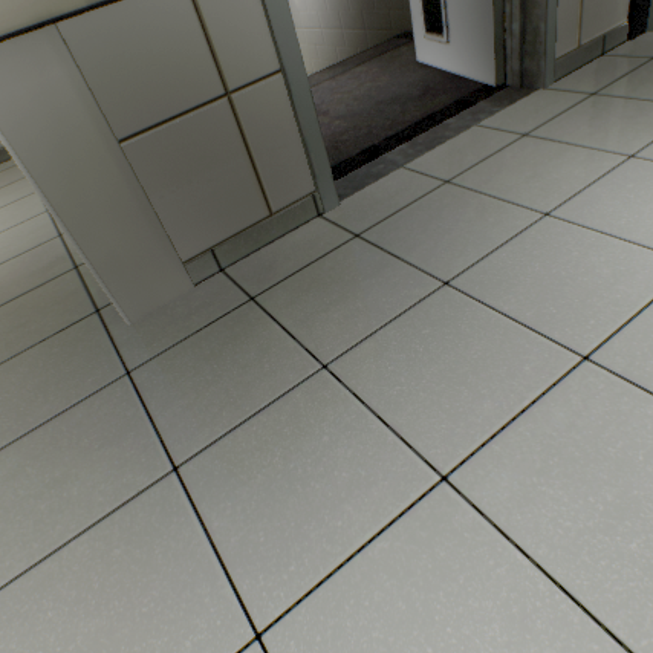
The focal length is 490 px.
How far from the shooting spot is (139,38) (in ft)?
4.96

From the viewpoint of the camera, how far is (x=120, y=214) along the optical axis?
5.57ft

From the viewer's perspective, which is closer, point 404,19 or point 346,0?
point 404,19

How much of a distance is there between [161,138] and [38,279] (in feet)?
3.89

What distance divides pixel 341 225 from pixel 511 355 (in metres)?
0.99

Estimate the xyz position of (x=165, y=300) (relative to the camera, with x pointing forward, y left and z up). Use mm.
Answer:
(1940, 636, 105)

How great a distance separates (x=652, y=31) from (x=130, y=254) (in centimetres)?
318

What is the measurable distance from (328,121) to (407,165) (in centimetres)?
97

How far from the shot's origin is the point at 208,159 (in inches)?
71.1

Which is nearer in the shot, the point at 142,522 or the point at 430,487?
the point at 430,487

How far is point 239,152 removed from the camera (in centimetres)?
186

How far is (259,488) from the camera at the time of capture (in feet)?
4.02

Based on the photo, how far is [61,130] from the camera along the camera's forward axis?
1489 millimetres

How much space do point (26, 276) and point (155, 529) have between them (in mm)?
1823

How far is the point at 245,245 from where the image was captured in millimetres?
2035

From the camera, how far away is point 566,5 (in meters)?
2.44

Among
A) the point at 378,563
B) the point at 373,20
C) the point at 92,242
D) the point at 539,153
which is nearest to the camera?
the point at 378,563

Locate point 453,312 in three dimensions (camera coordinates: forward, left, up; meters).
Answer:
(1.51, -0.39, 0.04)

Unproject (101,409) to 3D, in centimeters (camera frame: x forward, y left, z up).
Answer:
(159, 72, -26)

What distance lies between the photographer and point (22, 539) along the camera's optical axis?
129cm

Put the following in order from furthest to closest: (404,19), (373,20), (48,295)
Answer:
(373,20)
(404,19)
(48,295)

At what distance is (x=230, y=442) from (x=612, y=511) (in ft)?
3.00

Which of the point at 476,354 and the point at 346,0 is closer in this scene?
the point at 476,354
